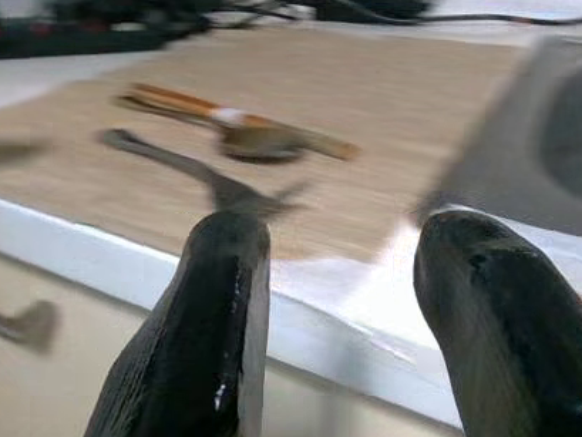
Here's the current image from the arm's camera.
I want to know how far the spot at pixel (483, 121) is from the camera. Tell me briefly.
Estimated at 0.374 m.
Which of these is closer to the viewer: the spot at pixel (113, 194) or the spot at pixel (221, 274)? Tell me briefly.
The spot at pixel (221, 274), I think.
Of the spot at pixel (44, 227) and the spot at pixel (569, 44), which sits deeper in the scene? Tell me briefly.
The spot at pixel (569, 44) is the farther one.
how far away is the spot at pixel (467, 201) from the camera in this shot
Tell me briefly.
Maybe 0.278 m.
distance camera the spot at pixel (534, 117)
Tell me briefly.
The depth is 0.392 m.
